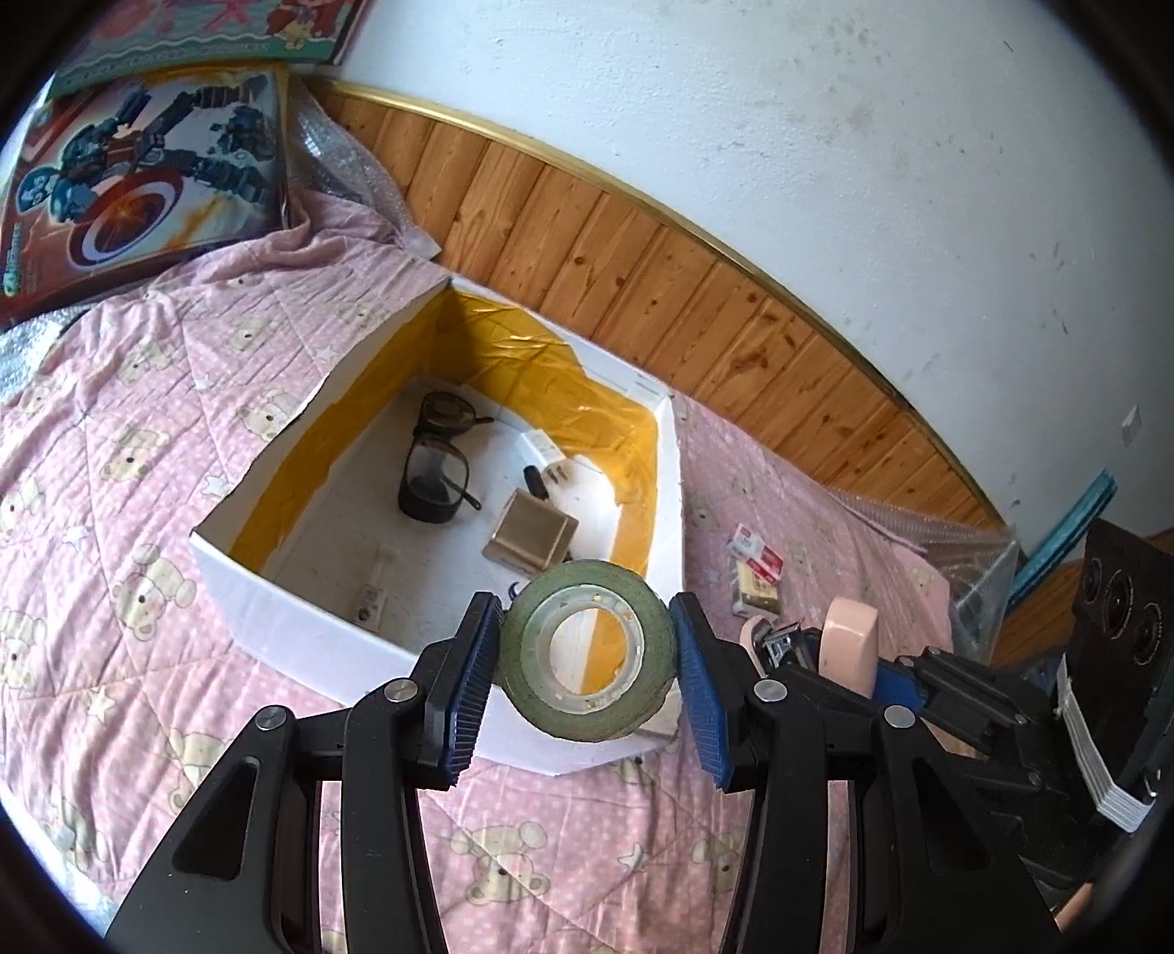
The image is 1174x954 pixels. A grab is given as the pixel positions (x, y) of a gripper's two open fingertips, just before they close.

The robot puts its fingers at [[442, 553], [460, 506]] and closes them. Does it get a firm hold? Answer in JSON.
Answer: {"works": false, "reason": "slips"}

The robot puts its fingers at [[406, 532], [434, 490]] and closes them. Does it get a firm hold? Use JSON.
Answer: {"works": true}

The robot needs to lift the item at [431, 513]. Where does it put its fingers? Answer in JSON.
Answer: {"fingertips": [[398, 531], [437, 489]]}

